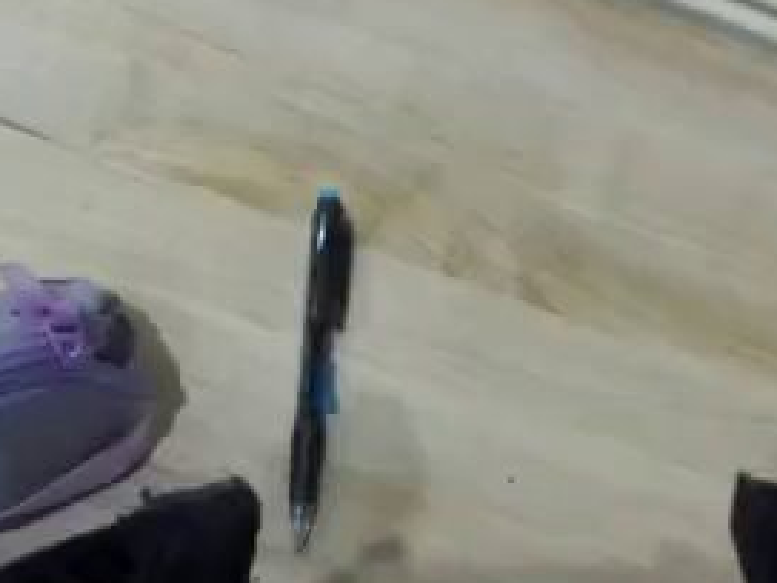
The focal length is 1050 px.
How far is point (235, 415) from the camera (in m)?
0.421
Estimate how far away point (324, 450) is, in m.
0.421
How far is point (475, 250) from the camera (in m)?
0.444
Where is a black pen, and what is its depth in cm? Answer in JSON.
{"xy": [321, 364], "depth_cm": 42.3}
